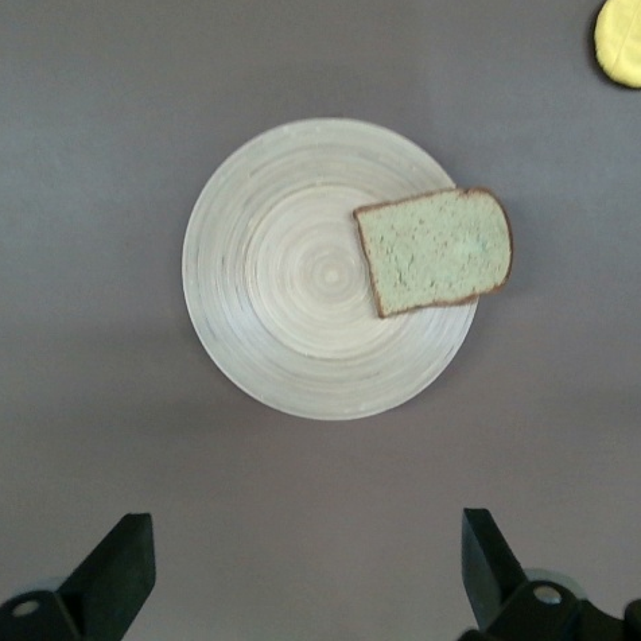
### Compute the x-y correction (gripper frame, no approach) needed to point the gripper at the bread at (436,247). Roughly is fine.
10 centimeters right / 11 centimeters up

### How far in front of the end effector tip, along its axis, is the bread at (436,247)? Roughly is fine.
About 35 centimeters

